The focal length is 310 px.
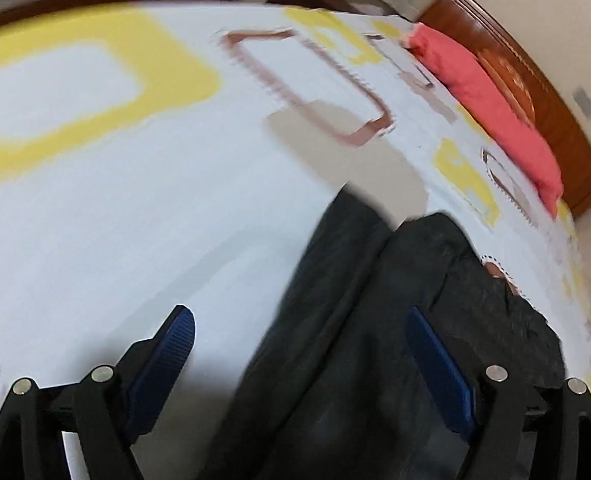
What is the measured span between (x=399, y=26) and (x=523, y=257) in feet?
3.40

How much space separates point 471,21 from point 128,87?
1.58m

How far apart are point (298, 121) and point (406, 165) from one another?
0.17 meters

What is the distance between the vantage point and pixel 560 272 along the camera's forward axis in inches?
26.24

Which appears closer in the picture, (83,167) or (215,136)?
(83,167)

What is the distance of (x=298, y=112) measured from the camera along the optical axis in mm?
318

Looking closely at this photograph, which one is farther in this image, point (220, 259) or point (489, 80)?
point (489, 80)

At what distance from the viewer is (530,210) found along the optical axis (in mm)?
724

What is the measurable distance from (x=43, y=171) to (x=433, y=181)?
450mm

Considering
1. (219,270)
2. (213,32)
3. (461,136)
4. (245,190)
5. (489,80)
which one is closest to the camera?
(219,270)

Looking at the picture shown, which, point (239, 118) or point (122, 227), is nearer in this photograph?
point (122, 227)

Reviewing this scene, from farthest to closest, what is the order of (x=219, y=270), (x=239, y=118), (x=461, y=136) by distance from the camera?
(x=461, y=136) > (x=239, y=118) > (x=219, y=270)

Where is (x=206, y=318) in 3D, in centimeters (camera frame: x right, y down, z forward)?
(-5.0, 4.4, 16.7)

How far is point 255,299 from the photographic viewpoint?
0.619ft

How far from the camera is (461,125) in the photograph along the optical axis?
71.4 cm

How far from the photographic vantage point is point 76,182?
0.16 m

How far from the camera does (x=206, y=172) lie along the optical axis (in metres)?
0.21

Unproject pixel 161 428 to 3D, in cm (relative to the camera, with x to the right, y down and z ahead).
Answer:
(-6.6, 9.4, 12.4)

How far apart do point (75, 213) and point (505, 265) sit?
560 millimetres

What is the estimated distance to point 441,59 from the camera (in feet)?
2.90

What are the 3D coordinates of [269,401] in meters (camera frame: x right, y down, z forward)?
(-0.014, 0.085, 0.149)

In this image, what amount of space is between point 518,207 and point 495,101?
513 millimetres

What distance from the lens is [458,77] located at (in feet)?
2.90
